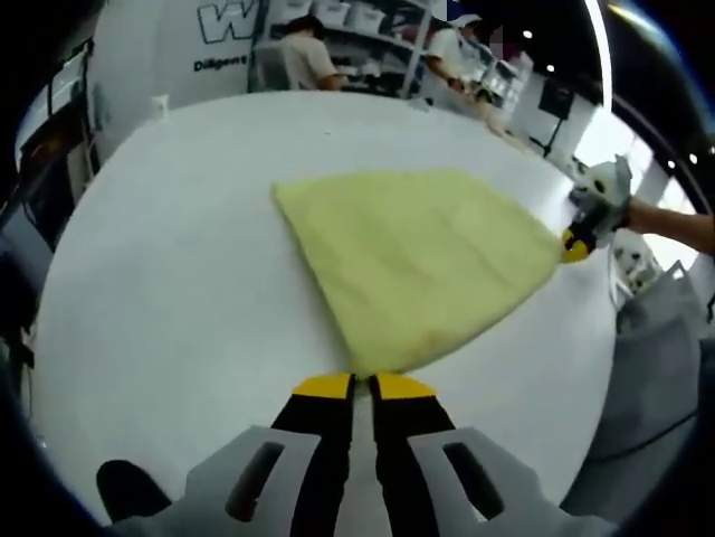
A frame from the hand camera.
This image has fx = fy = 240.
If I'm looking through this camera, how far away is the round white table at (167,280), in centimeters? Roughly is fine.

14

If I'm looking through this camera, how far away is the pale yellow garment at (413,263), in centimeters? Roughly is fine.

20

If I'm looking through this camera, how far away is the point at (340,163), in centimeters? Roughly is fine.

31

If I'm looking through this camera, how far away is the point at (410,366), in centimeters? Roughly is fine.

14

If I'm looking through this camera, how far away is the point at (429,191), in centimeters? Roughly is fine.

29

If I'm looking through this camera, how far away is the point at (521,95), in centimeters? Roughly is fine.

275

